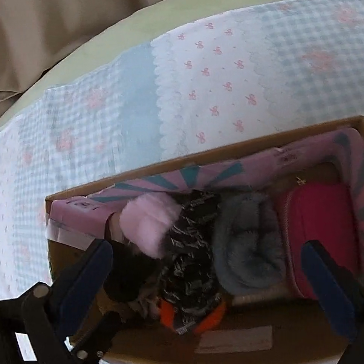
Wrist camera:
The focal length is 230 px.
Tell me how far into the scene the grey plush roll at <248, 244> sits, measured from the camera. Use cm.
17.4
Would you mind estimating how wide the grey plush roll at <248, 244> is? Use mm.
56
